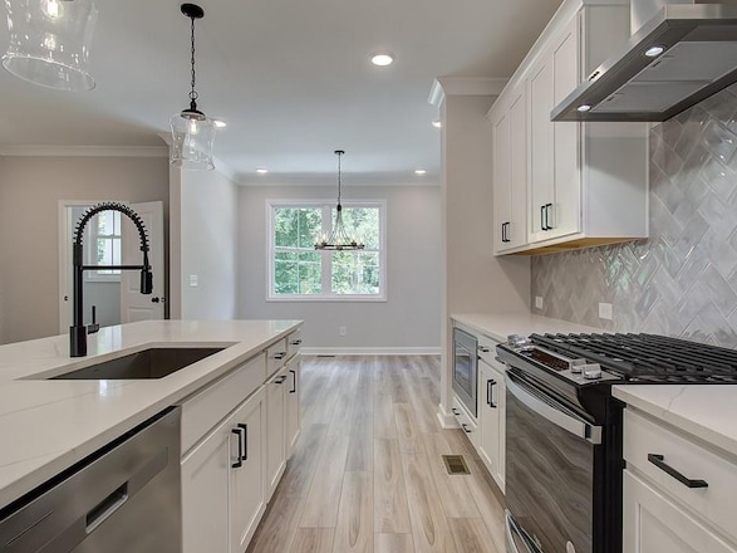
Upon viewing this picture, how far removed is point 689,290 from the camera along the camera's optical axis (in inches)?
65.7

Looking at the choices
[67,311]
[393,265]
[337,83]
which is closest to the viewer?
[337,83]

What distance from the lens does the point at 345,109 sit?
13.1 ft

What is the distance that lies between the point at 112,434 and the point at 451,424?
293cm

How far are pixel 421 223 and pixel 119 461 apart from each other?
617 centimetres

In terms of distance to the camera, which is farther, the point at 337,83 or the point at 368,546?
the point at 337,83

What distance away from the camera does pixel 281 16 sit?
259cm

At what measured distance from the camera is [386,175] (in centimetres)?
638

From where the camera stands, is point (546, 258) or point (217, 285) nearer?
point (546, 258)

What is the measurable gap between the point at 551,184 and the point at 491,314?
1.21 metres

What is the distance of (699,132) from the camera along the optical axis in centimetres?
163

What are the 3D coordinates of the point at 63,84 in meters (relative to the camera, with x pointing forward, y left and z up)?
(1.91, 1.31, 0.82)

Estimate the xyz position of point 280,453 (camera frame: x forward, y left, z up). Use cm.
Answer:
(232, 47, -94)

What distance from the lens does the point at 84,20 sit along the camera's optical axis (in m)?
1.77

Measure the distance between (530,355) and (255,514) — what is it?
4.23 feet

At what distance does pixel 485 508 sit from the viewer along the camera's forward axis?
217 cm

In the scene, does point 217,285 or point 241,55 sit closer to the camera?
point 241,55

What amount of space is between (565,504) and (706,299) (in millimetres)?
970

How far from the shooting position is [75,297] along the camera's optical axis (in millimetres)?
1534

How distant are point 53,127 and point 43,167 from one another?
3.08 feet

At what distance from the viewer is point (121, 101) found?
384 centimetres

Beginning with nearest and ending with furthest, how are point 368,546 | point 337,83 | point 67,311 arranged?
point 368,546 < point 337,83 < point 67,311

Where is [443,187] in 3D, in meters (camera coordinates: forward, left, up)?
(3.42, -0.60, 0.70)
